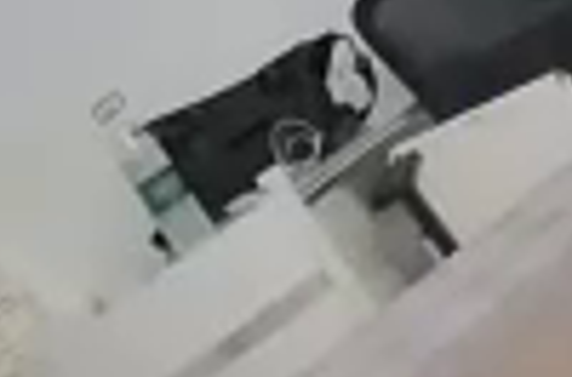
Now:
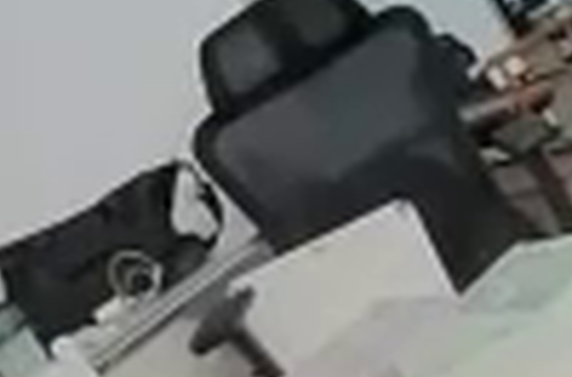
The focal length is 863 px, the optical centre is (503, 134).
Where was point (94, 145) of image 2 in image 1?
[238, 25]
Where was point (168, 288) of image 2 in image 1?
[327, 156]
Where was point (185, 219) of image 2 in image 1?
[342, 89]
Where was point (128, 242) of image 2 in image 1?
[288, 111]
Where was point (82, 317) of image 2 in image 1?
[245, 183]
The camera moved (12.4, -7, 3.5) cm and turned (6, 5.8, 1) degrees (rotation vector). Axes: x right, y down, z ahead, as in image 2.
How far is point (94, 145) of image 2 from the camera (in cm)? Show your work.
Match in image 1: (238, 25)
Lens distortion: too large to triangulate
Depth ≈ 198.0 cm
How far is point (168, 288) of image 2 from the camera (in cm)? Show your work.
Match in image 1: (327, 156)
Lens distortion: too large to triangulate
Depth ≈ 153.7 cm
